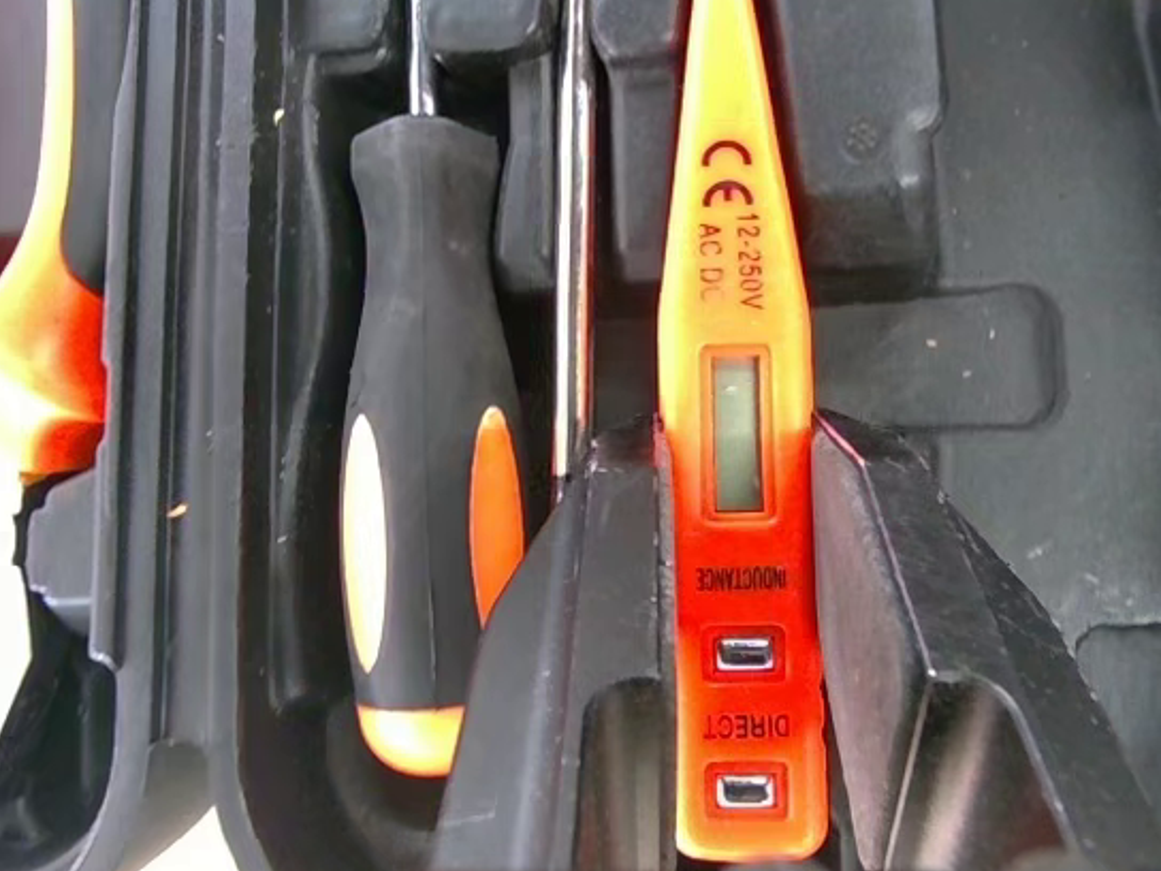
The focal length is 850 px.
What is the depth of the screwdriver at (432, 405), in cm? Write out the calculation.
Actual size ≈ 9.1 cm
Edge pixels: (432, 62), (432, 776)
Apparent size = 776 - 62 = 714 px
Depth = focal length * actual size / apparent size = 850 * 9.1 / 714 = 10.8 cm
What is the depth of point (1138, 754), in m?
0.106
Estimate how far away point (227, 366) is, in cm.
10.3
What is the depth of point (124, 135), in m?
0.107
